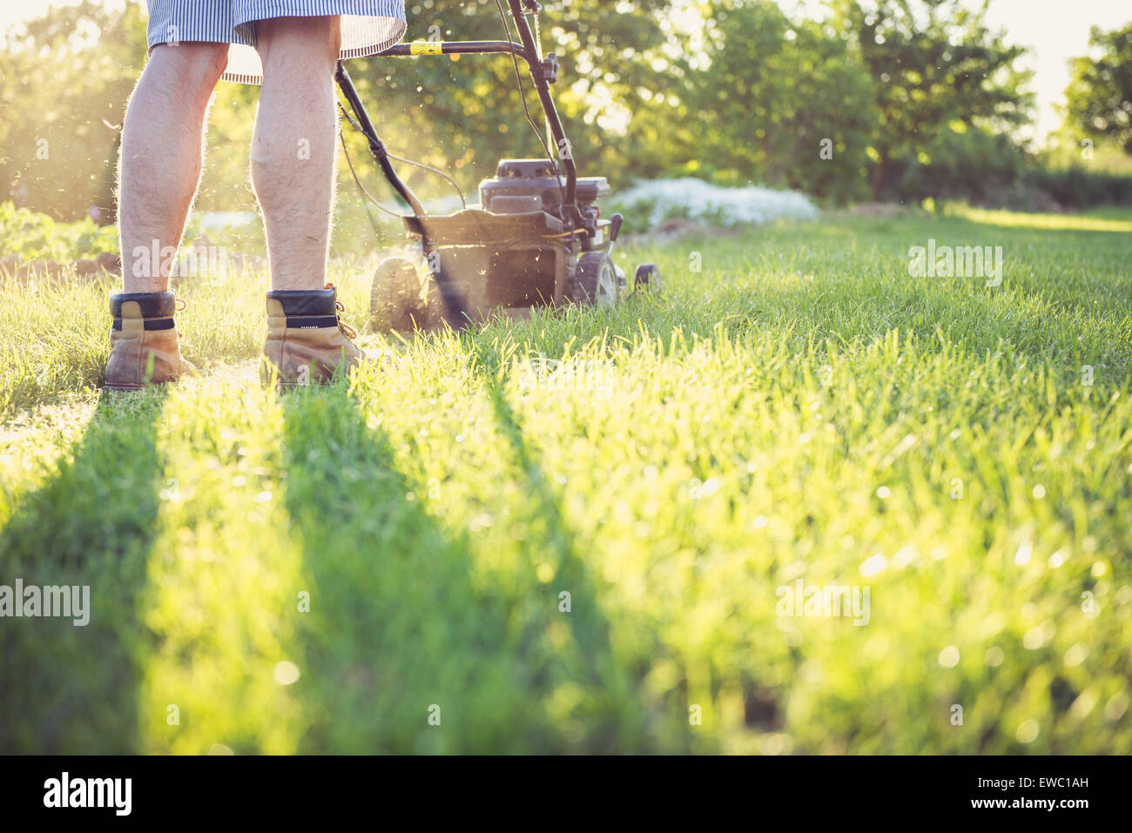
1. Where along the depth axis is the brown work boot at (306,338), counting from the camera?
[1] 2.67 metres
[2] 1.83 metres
[2]
